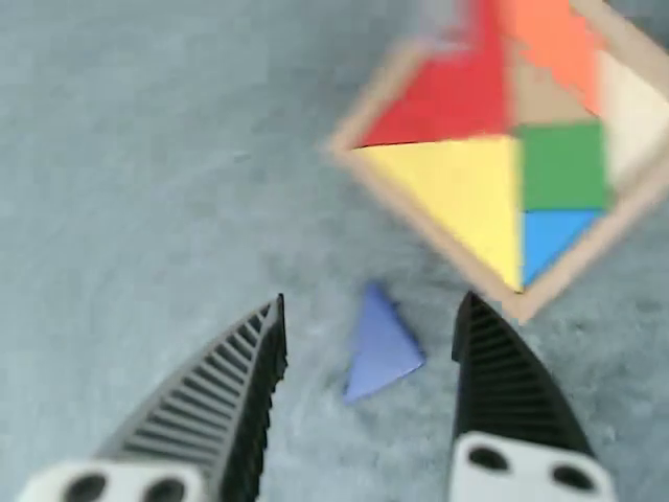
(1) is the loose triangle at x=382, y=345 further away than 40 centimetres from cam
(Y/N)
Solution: N
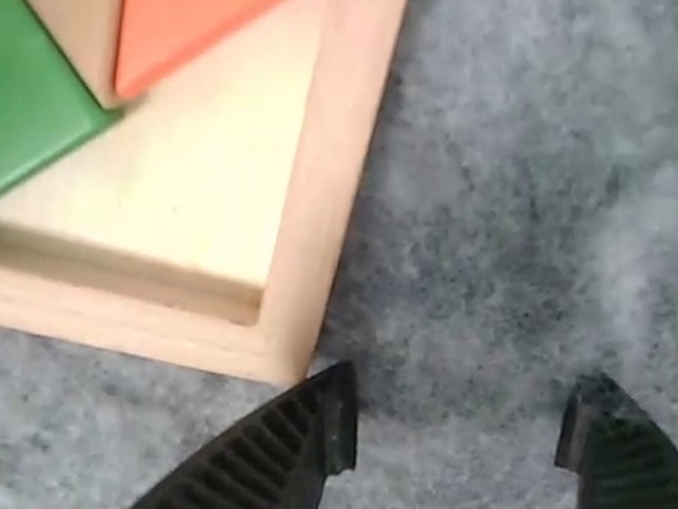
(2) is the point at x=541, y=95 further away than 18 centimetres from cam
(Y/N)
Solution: N
